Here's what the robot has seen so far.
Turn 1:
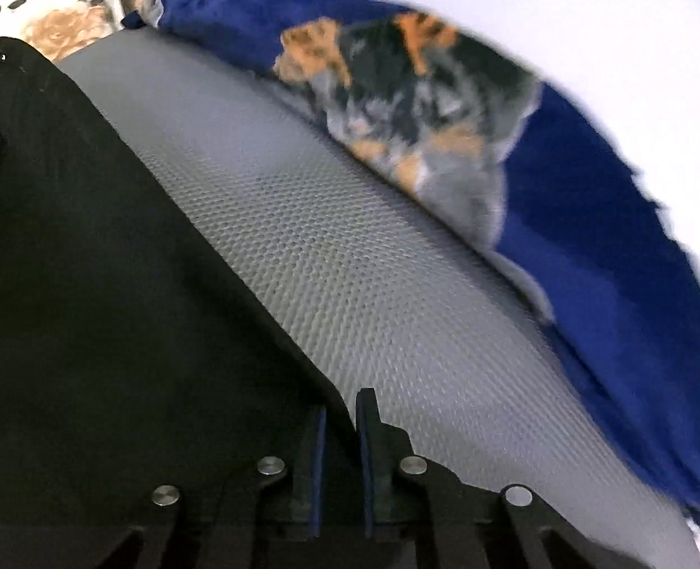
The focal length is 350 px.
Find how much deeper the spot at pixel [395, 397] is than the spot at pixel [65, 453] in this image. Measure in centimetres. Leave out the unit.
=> 7.6
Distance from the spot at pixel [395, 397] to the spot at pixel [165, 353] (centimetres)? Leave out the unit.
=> 11.0
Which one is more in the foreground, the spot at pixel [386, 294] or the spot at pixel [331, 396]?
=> spot at pixel [331, 396]
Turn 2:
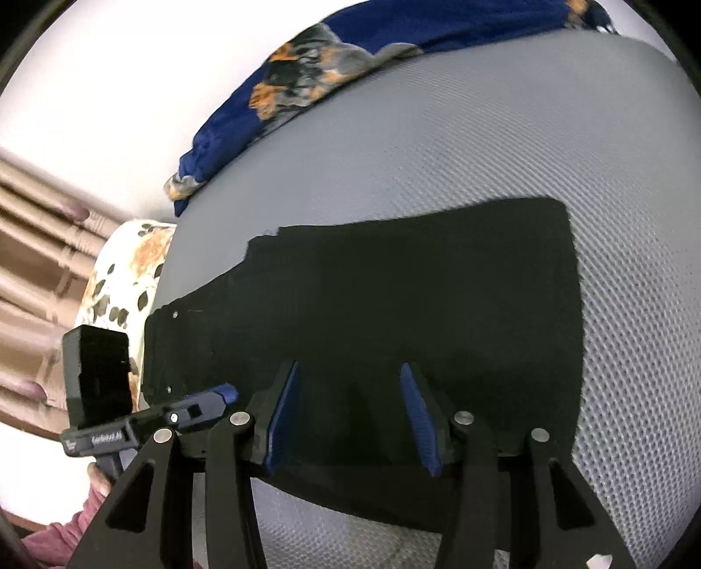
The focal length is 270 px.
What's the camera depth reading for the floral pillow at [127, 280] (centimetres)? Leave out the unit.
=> 55.3
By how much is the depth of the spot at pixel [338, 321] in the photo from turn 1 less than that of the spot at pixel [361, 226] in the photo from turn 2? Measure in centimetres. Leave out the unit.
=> 3.9
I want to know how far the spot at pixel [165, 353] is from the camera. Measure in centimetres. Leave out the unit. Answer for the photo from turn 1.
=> 12.7
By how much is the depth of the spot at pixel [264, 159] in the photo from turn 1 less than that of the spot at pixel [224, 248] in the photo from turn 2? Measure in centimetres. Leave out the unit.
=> 14.2
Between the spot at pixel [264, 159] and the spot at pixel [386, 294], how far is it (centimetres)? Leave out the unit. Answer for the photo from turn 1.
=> 12.4
